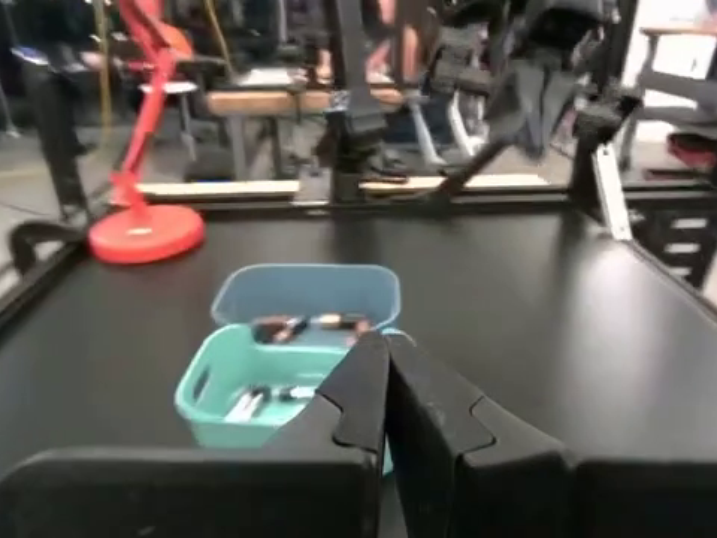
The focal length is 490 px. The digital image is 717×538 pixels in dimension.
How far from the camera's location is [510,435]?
63 mm

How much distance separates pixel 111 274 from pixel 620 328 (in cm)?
60.1

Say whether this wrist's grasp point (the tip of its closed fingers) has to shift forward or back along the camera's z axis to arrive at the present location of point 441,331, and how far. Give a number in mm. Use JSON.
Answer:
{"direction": "forward", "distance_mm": 386}

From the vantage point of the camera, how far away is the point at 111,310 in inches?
21.21

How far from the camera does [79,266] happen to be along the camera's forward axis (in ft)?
2.094

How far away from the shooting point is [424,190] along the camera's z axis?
0.822m

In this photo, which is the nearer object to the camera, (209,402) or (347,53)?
(209,402)

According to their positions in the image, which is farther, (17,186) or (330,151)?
(17,186)

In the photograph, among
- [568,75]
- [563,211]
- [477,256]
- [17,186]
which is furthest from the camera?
[17,186]

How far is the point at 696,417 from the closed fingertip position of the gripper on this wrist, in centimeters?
38.9

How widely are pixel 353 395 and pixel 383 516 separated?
27.2 centimetres

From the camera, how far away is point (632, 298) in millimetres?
552

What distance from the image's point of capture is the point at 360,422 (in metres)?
0.065

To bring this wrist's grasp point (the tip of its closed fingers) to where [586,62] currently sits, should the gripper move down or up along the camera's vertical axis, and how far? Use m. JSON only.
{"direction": "up", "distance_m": 0.199}

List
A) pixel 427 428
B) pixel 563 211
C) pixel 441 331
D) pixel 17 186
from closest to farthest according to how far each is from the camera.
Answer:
1. pixel 427 428
2. pixel 441 331
3. pixel 563 211
4. pixel 17 186

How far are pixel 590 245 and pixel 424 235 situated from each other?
227 millimetres

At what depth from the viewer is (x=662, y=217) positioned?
1.220 metres

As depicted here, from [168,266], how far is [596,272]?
0.548 metres

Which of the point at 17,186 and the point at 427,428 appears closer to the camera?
the point at 427,428

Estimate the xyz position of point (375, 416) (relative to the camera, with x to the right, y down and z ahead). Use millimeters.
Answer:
(2, 21, 68)

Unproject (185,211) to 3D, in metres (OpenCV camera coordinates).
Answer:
(-0.270, -0.089, 0.744)

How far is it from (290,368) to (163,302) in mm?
249

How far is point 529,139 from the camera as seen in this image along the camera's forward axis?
403mm

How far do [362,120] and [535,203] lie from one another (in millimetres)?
337

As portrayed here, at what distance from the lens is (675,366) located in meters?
0.442

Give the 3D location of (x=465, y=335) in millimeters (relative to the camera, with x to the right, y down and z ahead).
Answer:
(106, 66, 487)

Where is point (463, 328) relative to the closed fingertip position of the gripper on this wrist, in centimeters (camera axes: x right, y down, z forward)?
(10.1, 4.0, 38.9)
